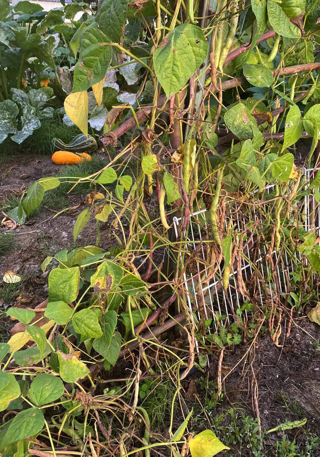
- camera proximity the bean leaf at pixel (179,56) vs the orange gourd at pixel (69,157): the bean leaf
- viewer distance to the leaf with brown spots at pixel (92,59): 3.0 feet
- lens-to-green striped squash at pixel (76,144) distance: 7.6 feet
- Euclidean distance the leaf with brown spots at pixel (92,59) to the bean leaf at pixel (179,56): 0.6 feet
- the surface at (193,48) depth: 2.9 feet
